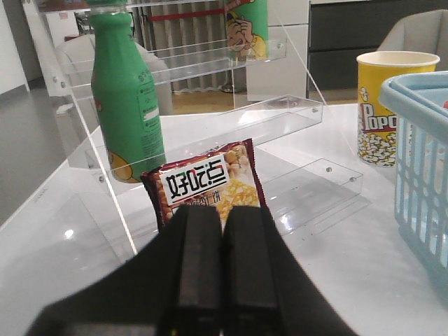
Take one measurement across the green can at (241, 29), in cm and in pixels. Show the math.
Actual span ≈ 6.2 cm
Edges: (227, 29), (267, 29)
Apparent span = 267 - 227 = 40 px
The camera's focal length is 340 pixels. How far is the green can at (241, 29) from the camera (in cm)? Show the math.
Distance from the camera = focal length × actual span / apparent span = 340 × 6.2 / 40 = 52.7 cm
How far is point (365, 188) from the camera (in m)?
0.540
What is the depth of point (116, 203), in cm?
35.0
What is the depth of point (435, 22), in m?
1.519
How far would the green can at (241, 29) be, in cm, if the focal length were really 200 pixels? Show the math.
Distance from the camera = focal length × actual span / apparent span = 200 × 6.2 / 40 = 31.0 cm
